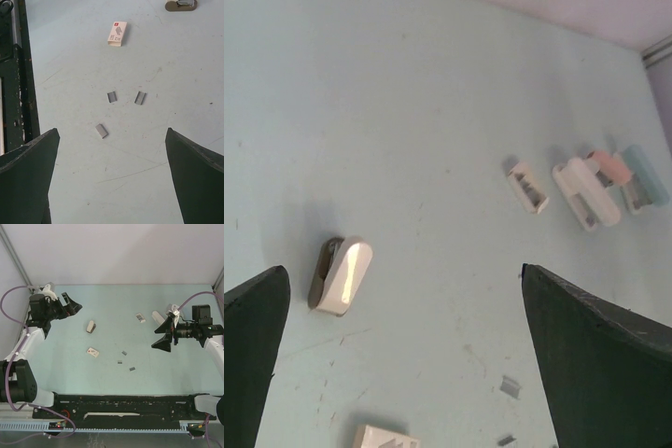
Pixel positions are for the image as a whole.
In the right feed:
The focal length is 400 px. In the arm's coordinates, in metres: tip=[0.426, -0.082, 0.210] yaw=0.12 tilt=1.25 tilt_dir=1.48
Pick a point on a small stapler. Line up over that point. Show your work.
Small stapler: at (339, 274)
Spot straight below the gripper: (271, 314)
Offset right in the picture ≈ 0.037 m
Offset up in the picture ≈ 0.027 m
Picture right, in the arm's axes = (cos(yaw), sin(yaw)) = (cos(0.12), sin(0.12)) = (0.993, 0.120)
Picture up, in the arm's axes = (-sin(yaw), cos(yaw)) = (-0.120, 0.993)
Move = offset right × picture right + offset up × picture up = 0.037 × (0.993, 0.120) + 0.027 × (-0.120, 0.993) = (0.034, 0.031) m
New position = tip + move = (0.426, -0.082) + (0.034, 0.031) = (0.460, -0.051) m
Length of the move = √(0.034² + 0.031²) = 0.046 m
Lined up before moving (within 0.02 m)? 0.046 ≥ 0.02, so no
